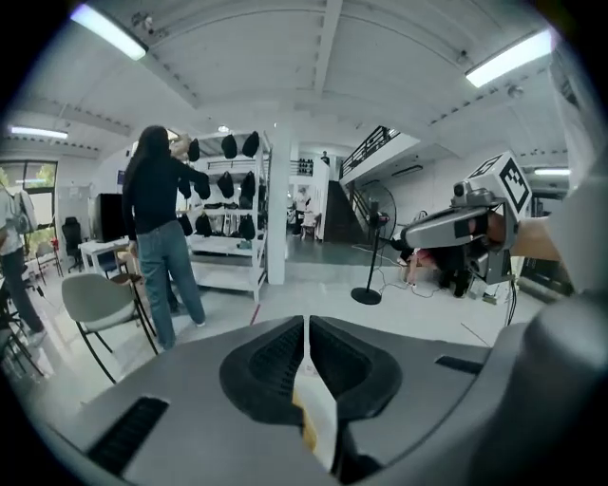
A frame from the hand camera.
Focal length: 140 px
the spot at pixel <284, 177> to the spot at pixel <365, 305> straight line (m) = 2.00
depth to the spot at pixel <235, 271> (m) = 1.93
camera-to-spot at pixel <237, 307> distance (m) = 1.46
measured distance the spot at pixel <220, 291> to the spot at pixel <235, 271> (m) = 0.36
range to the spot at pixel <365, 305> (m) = 1.69
